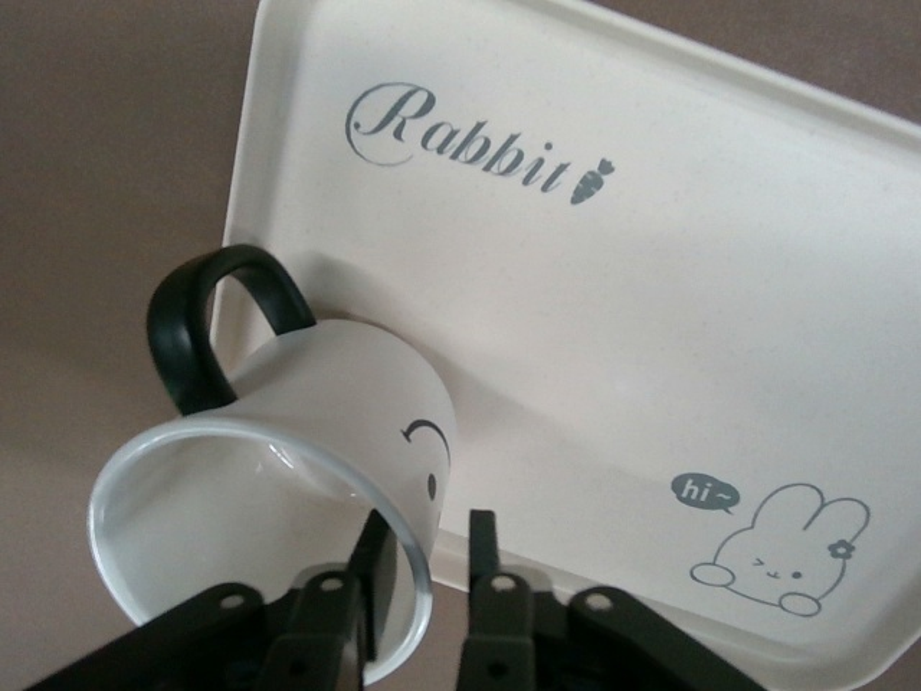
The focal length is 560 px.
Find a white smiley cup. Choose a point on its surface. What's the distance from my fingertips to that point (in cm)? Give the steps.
Where the fingertips would meet: pixel (430, 562), depth ≈ 16.4 cm
White smiley cup: pixel (253, 490), depth ≈ 20.1 cm
Forward = object depth − fingertip depth = 20.1 − 16.4 = 3.7 cm
Right of the fingertips ≈ -6.6 cm
Down from the fingertips ≈ -1.2 cm
Straight-line distance = √(forward² + right² + down²) = √(3.7² + (-6.6)² + (-1.2)²) = 7.7 cm
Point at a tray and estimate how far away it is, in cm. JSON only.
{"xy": [643, 244], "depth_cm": 18.7}
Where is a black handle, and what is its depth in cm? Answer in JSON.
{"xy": [193, 377], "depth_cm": 13.9}
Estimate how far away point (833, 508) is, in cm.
21.8
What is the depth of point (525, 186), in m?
0.184
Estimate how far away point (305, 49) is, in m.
0.173
